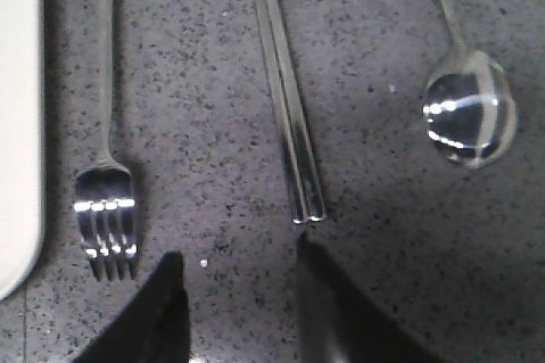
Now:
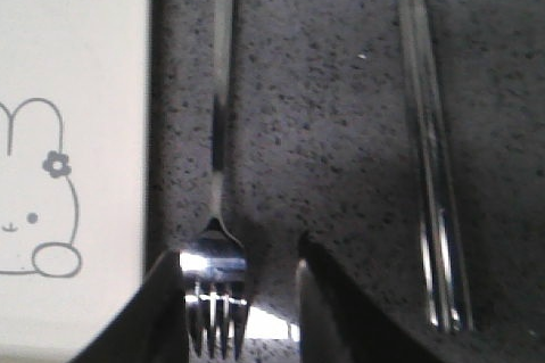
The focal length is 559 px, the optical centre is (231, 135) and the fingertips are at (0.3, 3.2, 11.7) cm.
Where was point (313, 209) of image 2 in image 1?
[192, 142]
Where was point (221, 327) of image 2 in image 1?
[117, 251]
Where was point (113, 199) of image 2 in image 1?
[14, 153]
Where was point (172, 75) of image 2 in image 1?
[65, 44]
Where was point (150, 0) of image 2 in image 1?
out of view
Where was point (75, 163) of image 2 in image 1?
out of view
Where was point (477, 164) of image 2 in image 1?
[321, 89]
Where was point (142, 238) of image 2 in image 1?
[42, 185]
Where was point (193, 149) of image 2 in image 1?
[86, 104]
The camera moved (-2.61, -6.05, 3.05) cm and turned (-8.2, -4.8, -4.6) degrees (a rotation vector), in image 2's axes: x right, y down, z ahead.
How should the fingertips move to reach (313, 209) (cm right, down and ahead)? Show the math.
Same point in image 1: (192, 142)
Lens distortion: small
Without the rotation = (192, 142) rotated by (8.2, 4.8, 4.6) degrees = (242, 60)
Disparity in y = 60 - 209 = -149 px
Pixels from centre = 60 - 135 = -75 px
Depth = (focal length * move down - pixels from centre * move ahead) / disparity = (559 * (-6.05) - (-75) * 3.05) / (-149) = (-3381.95 - (-228.75)) / (-149) = -3153.2 / (-149) = 21.2 cm
Right of the camera = (x - centre x) * depth / focal length = (313 - 231) * 21.2 / 559 = 3.1 cm
Down from the camera = (y - centre y) * depth / focal length = (209 - 135) * 21.2 / 559 = 2.8 cm
Offset = (right, down, depth) - fingertips = (3.1, 2.8, 21.2) - (0.3, 3.2, 11.7) = (2.8, -0.4, 9.5) cm
Between the fingers? no
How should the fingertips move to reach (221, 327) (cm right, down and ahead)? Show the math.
Same point in image 1: (117, 251)
Lens distortion: small
Without the rotation = (117, 251) rotated by (8.2, 4.8, 4.6) degrees = (161, 161)
Disparity in y = 161 - 327 = -166 px
Pixels from centre = 161 - 135 = 26 px
Depth = (focal length * move down - pixels from centre * move ahead) / disparity = (559 * (-6.05) - 26 * 3.05) / (-166) = (-3381.95 - 79.3) / (-166) = -3461.25 / (-166) = 20.9 cm
Right of the camera = (x - centre x) * depth / focal length = (221 - 231) * 20.9 / 559 = -0.4 cm
Down from the camera = (y - centre y) * depth / focal length = (327 - 135) * 20.9 / 559 = 7.2 cm
Offset = (right, down, depth) - fingertips = (-0.4, 7.2, 20.9) - (0.3, 3.2, 11.7) = (-0.7, 4.0, 9.2) cm
Between the fingers? no
